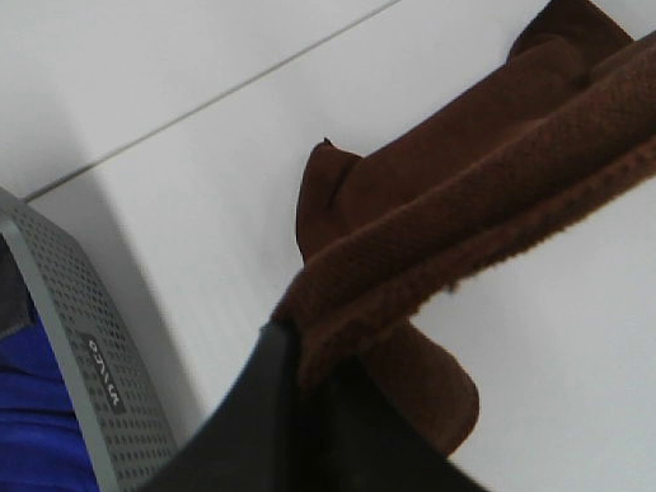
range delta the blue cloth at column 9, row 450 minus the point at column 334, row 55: -15.5 centimetres
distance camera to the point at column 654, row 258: 48.3 centimetres
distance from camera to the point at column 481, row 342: 48.4 centimetres
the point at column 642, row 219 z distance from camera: 49.0 centimetres
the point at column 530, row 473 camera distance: 45.9 centimetres
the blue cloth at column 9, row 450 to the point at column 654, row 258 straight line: 45.9 centimetres
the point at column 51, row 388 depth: 40.0 centimetres
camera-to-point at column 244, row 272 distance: 50.0 centimetres
